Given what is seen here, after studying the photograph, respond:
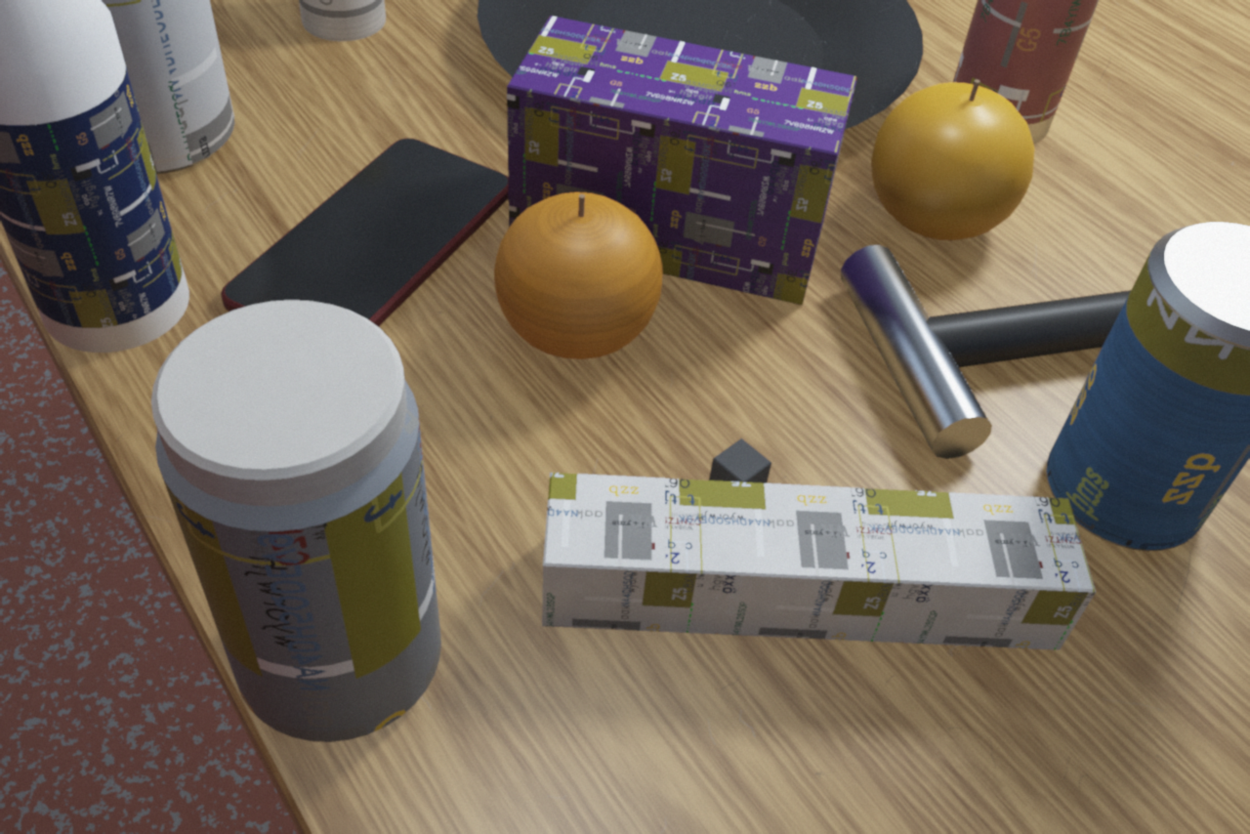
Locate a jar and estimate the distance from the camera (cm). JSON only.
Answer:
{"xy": [305, 513], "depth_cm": 32.0}

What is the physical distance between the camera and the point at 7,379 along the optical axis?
142.6 cm

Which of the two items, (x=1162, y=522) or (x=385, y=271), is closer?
(x=1162, y=522)

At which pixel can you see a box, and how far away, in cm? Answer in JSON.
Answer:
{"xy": [812, 562], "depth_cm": 42.8}

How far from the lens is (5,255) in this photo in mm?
568

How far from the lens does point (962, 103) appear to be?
0.571 metres

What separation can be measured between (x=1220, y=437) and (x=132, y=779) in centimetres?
100.5

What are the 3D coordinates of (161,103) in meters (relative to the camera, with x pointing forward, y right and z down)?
(0.580, -0.222, -0.151)

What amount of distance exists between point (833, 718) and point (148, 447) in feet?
0.962

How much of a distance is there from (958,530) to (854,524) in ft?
0.125

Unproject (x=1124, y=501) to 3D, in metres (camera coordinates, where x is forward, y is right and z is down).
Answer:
(0.470, 0.194, 0.033)

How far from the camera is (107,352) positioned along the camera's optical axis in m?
0.530

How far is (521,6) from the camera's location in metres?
0.715

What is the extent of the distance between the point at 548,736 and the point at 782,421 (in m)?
0.179

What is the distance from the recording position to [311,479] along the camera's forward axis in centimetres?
31.2

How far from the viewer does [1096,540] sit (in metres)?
0.493

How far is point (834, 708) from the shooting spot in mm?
435

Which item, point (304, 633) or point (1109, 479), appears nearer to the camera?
point (304, 633)

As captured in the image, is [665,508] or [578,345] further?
[578,345]
